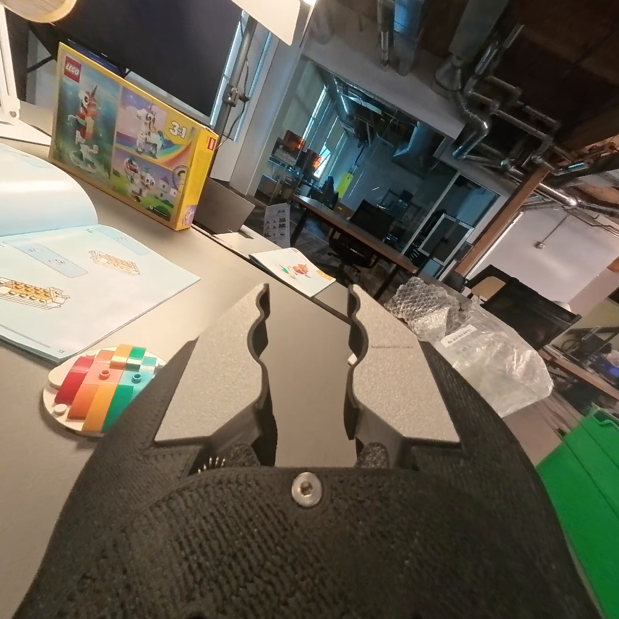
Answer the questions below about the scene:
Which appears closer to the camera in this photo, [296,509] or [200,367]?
[296,509]

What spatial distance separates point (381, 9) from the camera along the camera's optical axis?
3178 mm

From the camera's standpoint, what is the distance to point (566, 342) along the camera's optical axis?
455.0 centimetres

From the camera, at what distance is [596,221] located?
4.956 m

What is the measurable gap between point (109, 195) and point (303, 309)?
1.059ft

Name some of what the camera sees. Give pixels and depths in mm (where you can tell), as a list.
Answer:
- grey table (234, 288): 330 mm
- open light-blue instruction booklet (83, 268): 224 mm
- clear plastic bag (486, 361)
- yellow lego box (130, 134): 337 mm

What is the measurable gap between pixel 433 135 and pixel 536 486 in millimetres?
6315

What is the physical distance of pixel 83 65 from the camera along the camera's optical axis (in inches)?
12.44

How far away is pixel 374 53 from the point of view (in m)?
3.945

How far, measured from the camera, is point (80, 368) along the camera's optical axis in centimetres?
14.8

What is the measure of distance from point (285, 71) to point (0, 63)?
5.224m

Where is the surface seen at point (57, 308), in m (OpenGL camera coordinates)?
(-0.176, 0.001, -0.182)

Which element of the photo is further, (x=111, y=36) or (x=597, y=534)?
(x=111, y=36)

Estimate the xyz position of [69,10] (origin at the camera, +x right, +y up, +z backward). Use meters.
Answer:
(-0.284, 0.353, -0.307)

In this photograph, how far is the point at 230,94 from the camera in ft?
1.958

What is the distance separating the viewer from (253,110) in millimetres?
4465

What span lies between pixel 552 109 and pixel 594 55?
1.034 meters

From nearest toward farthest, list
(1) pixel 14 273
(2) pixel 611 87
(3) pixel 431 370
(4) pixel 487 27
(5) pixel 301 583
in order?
1. (5) pixel 301 583
2. (3) pixel 431 370
3. (1) pixel 14 273
4. (4) pixel 487 27
5. (2) pixel 611 87
